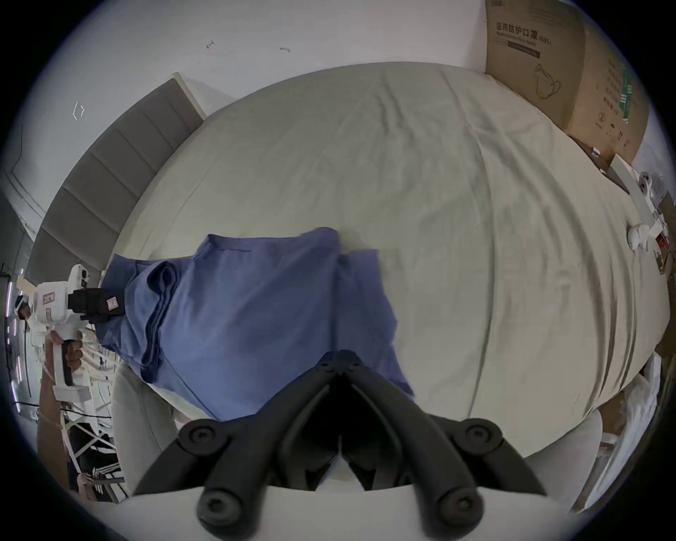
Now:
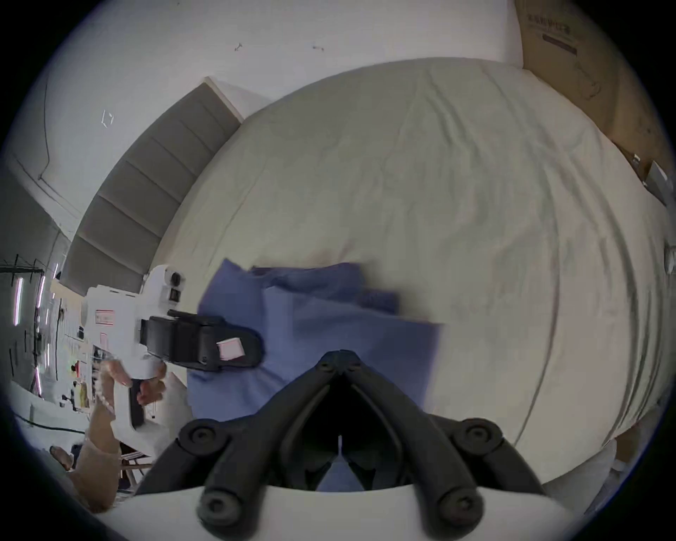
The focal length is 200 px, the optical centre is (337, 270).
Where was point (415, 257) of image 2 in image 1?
[339, 225]
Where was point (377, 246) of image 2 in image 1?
[305, 218]
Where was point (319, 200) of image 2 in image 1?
[260, 184]
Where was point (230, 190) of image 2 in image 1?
[184, 182]
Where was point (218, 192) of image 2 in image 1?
[173, 185]
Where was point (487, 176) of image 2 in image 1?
[418, 155]
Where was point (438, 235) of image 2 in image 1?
[362, 205]
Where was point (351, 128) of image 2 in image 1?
[299, 122]
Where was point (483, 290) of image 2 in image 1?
[406, 251]
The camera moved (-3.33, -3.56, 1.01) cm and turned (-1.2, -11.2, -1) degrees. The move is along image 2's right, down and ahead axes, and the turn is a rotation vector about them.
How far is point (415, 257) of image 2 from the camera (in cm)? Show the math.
Match in image 1: (339, 225)
Lens distortion: small
Corrected for the turn = (339, 225) rotated by (1.2, 11.2, 1) degrees = (380, 220)
Shift in y = 220 - 257 = -37 px
Pixels from centre = 220 - 270 = -50 px
Depth = (focal length × move down - pixels from centre × move ahead) / shift = (200 × (-3.56) - (-50) × 1.01) / (-37) = (-712 - (-50.5)) / (-37) = -661.5 / (-37) = 17.9 cm
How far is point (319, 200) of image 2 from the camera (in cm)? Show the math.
Match in image 1: (260, 184)
Lens distortion: too large to triangulate
Estimated depth ≈ 26.0 cm
